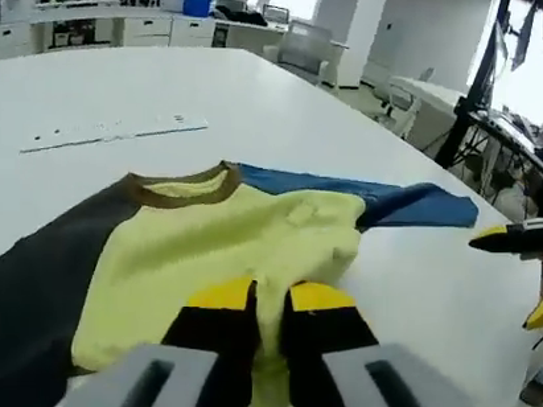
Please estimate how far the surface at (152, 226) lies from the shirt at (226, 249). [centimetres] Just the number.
7.1
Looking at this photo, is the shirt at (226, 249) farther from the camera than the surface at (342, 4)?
no
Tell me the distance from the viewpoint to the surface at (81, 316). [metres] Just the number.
0.154
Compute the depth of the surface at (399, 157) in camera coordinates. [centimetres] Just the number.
52.7
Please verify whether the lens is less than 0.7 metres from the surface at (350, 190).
yes
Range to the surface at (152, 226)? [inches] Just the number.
9.4
